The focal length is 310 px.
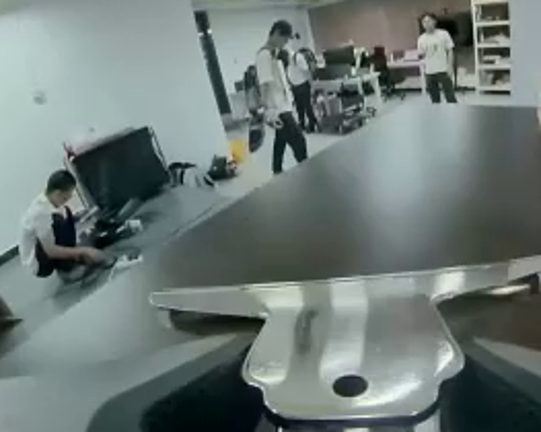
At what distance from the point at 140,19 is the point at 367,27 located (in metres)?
3.876

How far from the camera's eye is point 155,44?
10.838 feet

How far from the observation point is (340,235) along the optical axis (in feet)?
1.275

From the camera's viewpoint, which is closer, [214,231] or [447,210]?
[447,210]

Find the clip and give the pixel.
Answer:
(348, 319)

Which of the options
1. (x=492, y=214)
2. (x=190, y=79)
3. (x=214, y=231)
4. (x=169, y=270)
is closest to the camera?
(x=492, y=214)

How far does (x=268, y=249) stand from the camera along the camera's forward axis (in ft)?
1.339

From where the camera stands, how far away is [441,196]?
39.2 cm

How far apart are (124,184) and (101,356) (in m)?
3.036

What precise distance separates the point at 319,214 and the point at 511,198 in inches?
10.73

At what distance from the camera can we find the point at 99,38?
115.14 inches

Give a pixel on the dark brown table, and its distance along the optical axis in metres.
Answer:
(525, 192), 0.327 metres

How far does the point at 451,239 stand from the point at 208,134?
405.8cm

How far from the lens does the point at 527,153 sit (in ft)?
1.337

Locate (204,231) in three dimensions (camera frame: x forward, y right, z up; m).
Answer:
(0.492, -0.102, -0.024)

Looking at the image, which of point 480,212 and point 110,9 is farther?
point 110,9

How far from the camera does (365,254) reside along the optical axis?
0.343 m

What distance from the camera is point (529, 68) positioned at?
0.633m

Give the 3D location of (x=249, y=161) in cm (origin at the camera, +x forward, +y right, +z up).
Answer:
(429.8, -29.4, 74.1)
